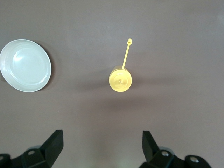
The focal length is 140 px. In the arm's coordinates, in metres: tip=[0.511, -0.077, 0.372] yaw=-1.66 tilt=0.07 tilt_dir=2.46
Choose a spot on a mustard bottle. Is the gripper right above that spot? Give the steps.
Mustard bottle: at (120, 79)
Going straight down, the gripper lands at: (113, 82)
Offset right in the image ≈ 0.026 m
Offset up in the image ≈ 0.036 m
Image right, in the arm's axes = (cos(yaw), sin(yaw)) = (cos(-1.66), sin(-1.66)) = (-0.089, -0.996)
Image up, in the arm's axes = (-sin(yaw), cos(yaw)) = (0.996, -0.089)
Move = offset right × image right + offset up × image up = 0.026 × (-0.089, -0.996) + 0.036 × (0.996, -0.089) = (0.034, -0.029) m
New position = tip + move = (0.511, -0.077) + (0.034, -0.029) = (0.545, -0.106) m
Distance to move = √(0.034² + (-0.029)²) = 0.045 m
Lined up (within 0.02 m)? 0.045 ≥ 0.02, so no
